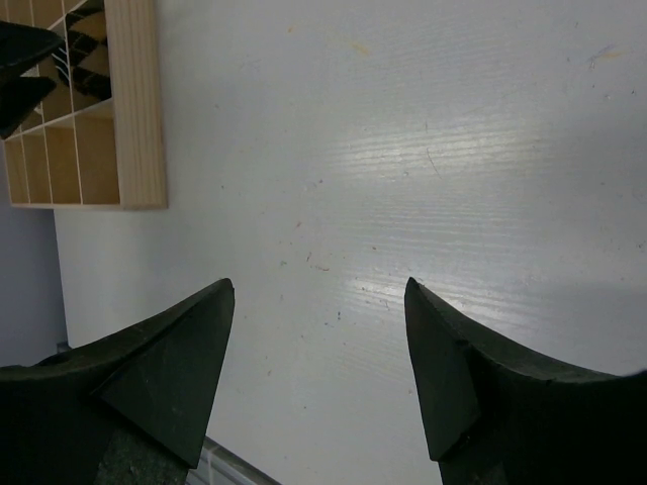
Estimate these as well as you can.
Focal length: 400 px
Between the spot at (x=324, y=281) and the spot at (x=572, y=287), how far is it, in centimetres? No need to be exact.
Roughly 17 cm.
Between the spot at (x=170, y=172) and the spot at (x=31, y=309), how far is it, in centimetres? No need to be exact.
Roughly 50 cm.
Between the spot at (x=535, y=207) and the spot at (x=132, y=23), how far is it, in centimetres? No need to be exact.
Roughly 42 cm.
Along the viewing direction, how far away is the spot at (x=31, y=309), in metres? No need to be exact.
Roughly 0.72 m.
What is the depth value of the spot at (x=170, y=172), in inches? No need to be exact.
Roughly 17 in.
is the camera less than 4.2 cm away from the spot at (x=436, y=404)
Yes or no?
No.
